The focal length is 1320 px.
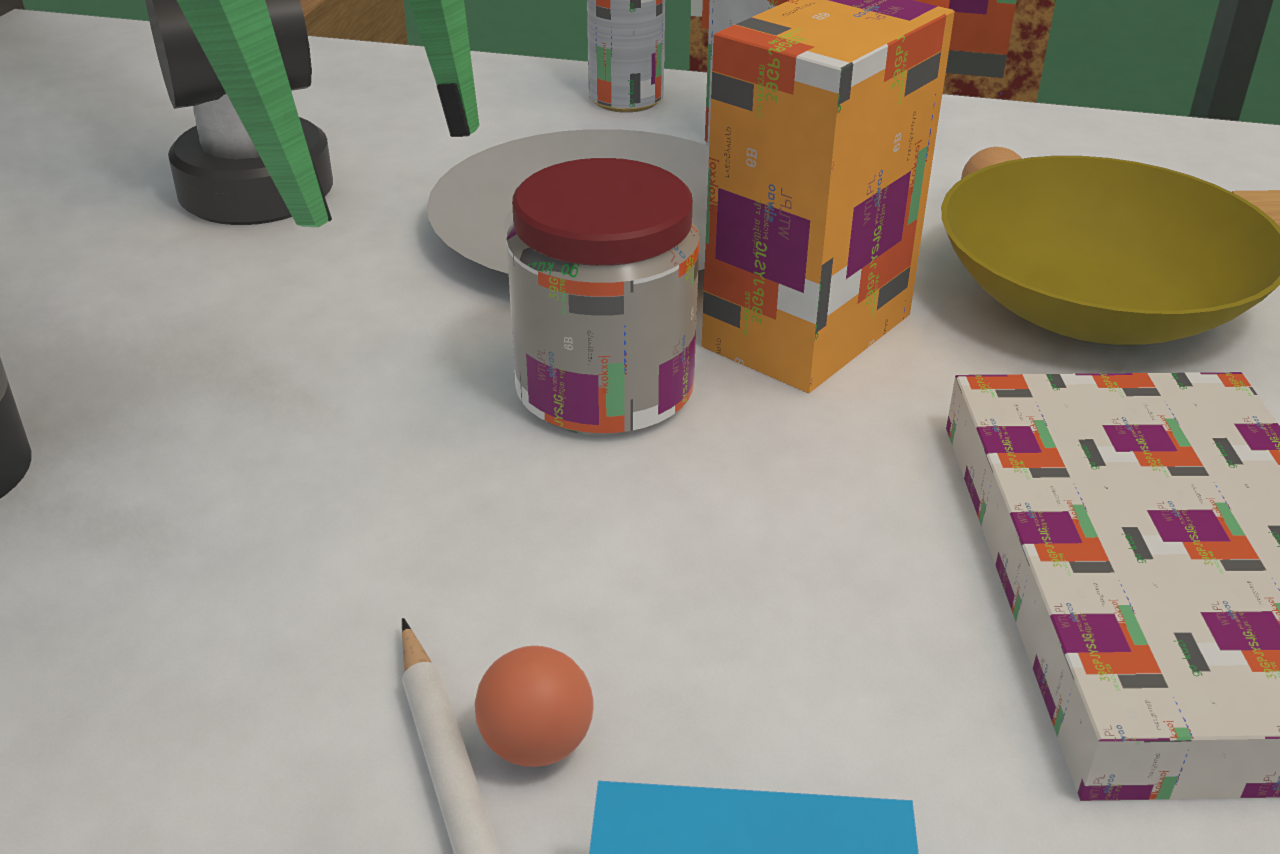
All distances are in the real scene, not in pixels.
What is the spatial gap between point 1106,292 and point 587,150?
0.327 metres

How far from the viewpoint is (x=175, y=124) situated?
35.37 inches

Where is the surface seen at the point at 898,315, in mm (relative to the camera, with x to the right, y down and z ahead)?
(135, -58, 688)

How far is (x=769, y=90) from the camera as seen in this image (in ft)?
1.876

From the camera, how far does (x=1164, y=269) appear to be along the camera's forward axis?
2.389 feet

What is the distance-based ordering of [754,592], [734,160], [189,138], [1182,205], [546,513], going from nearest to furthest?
[754,592]
[546,513]
[734,160]
[1182,205]
[189,138]

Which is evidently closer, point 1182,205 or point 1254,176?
point 1182,205

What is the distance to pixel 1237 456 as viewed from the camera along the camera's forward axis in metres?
0.549

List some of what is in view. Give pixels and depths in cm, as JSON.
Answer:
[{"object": "jar", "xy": [603, 294], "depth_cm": 56.0}, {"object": "bowl", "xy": [1111, 247], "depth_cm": 74.6}]

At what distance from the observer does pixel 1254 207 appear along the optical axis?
0.704 meters

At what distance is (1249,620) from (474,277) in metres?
0.432

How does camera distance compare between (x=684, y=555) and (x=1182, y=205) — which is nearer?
(x=684, y=555)

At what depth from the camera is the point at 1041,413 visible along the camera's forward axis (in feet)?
1.882

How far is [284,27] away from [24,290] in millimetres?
203

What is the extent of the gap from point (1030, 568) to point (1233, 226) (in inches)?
12.67

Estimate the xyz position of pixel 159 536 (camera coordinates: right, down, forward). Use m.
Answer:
(-0.202, 0.046, 0.553)

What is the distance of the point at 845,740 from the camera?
46.6 centimetres

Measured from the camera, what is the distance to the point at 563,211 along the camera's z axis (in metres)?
0.566
